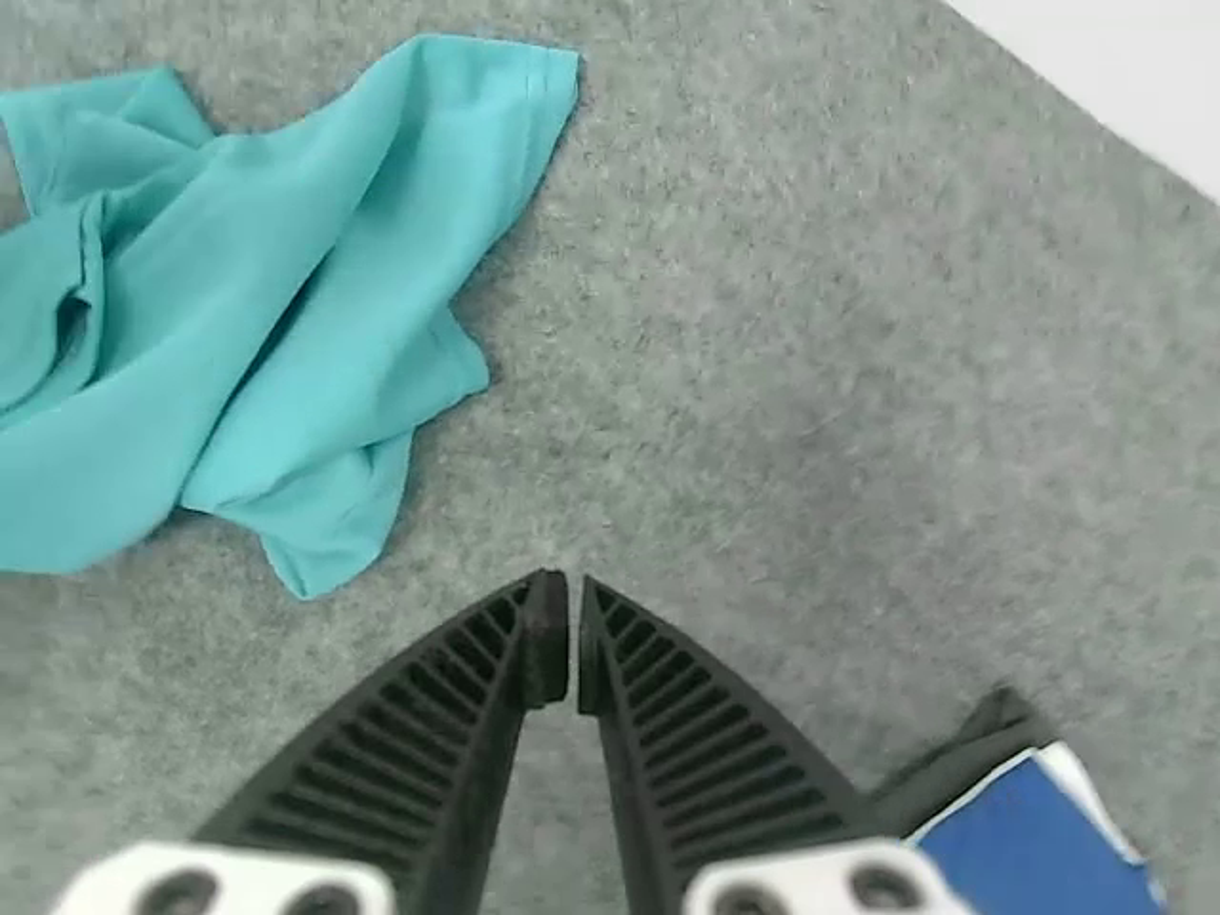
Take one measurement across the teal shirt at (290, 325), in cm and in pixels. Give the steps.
Real size ~ 15.8 cm
Edges: (290, 124), (290, 591)
Apparent size = 591 - 124 = 467 px
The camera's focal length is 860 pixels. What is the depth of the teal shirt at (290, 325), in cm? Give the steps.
Distance from the camera = focal length * real size / apparent size = 860 * 15.8 / 467 = 29.1 cm
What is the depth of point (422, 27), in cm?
31.4
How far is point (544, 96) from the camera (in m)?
0.321
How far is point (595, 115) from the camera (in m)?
0.333
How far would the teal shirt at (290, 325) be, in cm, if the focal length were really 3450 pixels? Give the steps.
Distance from the camera = focal length * real size / apparent size = 3450 * 15.8 / 467 = 116.7 cm
